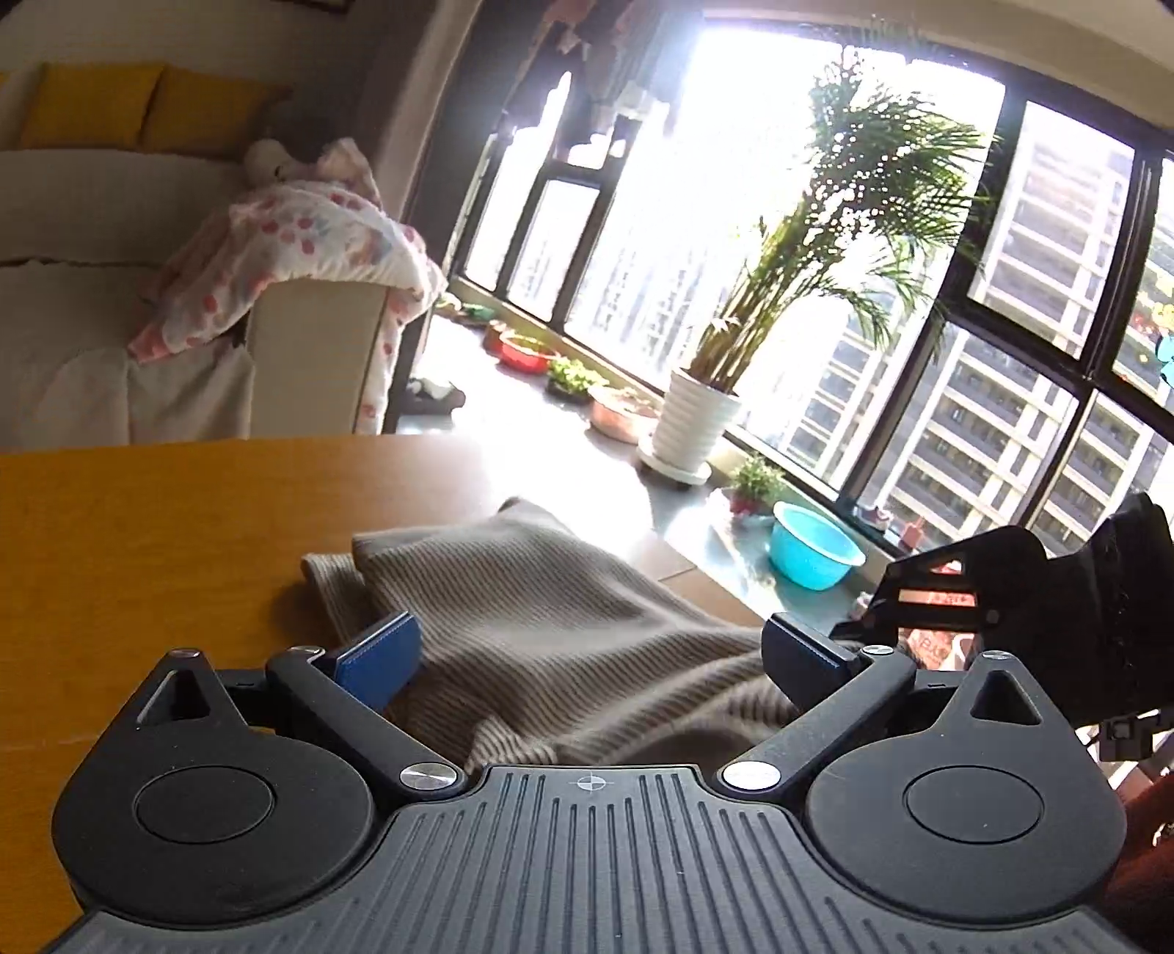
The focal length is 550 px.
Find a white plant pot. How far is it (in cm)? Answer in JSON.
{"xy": [695, 415], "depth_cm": 211.2}
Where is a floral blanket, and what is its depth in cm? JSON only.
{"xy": [287, 230], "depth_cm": 66.8}
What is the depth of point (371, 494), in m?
0.425
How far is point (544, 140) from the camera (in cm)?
319.1
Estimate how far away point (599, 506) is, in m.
0.561
